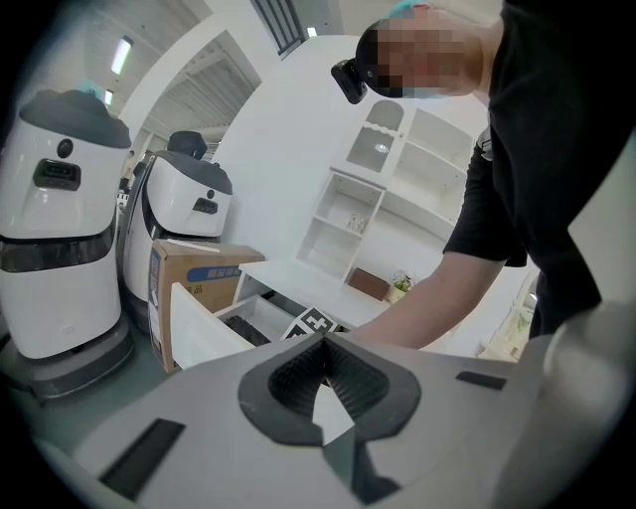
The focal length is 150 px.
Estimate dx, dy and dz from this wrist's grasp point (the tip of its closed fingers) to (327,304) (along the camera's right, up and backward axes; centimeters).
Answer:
(1.1, -8.8, -30.0)

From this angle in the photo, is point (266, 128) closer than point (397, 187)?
No

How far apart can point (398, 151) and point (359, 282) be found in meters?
0.70

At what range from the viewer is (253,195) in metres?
1.07

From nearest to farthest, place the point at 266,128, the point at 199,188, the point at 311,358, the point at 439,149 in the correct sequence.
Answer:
the point at 311,358 → the point at 199,188 → the point at 439,149 → the point at 266,128

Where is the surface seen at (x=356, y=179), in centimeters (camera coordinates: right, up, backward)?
(17.2, 36.6, -67.3)

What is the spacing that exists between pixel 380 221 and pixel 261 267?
2.459 ft

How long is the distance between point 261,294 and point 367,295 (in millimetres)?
494

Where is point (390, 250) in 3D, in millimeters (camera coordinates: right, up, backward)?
(431, 29, -882)

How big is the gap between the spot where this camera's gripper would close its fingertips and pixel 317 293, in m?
0.36

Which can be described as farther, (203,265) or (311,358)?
(203,265)

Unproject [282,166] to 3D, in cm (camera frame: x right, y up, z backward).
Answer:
(-28.4, 66.2, -101.2)

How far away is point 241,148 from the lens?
1.10 meters

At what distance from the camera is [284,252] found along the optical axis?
1020mm

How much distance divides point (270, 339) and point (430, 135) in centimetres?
145.7

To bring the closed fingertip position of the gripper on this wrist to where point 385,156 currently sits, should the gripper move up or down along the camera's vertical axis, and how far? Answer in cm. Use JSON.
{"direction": "up", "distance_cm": 53.9}

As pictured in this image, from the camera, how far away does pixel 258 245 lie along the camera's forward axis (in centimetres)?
106.1

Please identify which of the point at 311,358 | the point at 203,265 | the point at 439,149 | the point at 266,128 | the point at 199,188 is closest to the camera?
the point at 311,358

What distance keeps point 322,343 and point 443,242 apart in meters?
1.07

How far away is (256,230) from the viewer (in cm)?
106.4

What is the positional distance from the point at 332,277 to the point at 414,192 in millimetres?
758

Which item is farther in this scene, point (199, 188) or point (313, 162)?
point (313, 162)

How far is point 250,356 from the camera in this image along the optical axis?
7.2cm

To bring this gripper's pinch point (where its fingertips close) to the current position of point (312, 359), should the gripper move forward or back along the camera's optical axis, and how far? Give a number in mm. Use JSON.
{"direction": "back", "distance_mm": 23}

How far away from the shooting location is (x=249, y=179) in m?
1.08

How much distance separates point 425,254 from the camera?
833 mm

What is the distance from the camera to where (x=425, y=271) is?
834 millimetres
